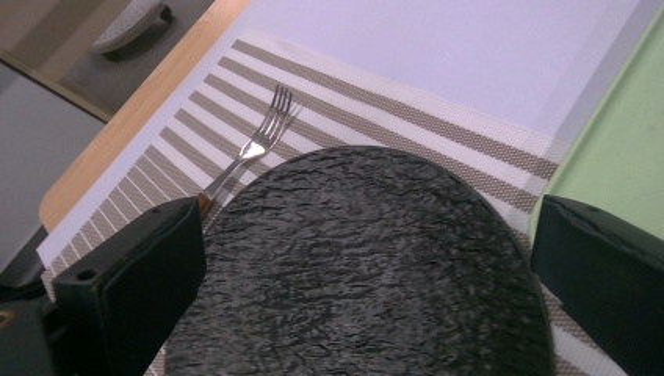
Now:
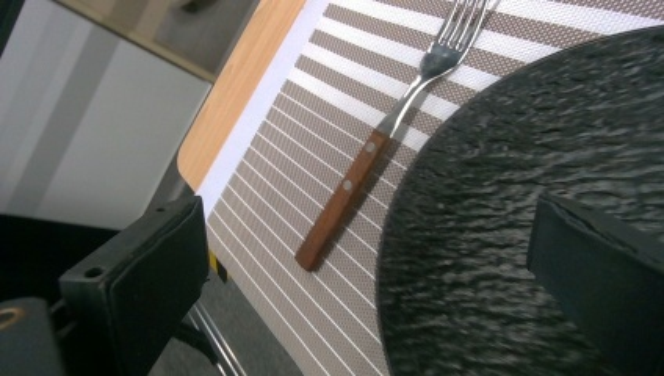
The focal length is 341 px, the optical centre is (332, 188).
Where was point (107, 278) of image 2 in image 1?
on the gripper
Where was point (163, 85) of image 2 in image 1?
[64, 127]
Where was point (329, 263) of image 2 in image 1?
hidden
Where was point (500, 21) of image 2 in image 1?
[297, 124]
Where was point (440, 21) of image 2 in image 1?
[263, 118]
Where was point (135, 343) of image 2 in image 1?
on the gripper
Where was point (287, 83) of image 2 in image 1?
[150, 148]
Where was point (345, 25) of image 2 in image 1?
[202, 109]
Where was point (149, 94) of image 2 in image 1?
[45, 134]
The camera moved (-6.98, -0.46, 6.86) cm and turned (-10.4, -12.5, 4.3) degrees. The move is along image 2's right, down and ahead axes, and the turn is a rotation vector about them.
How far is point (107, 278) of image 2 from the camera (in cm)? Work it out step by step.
In image 1: it moves with the camera, so can't triangulate
Depth by eye ≈ 5.7 cm
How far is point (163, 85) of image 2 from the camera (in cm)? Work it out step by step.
In image 1: (64, 127)
Lens distortion: small
Corrected for the turn = (64, 127) rotated by (10.4, 12.5, -4.3) degrees = (155, 89)
Parallax in x = 155 - 163 = -8 px, too small to triangulate
Depth by eye ≈ 117.8 cm
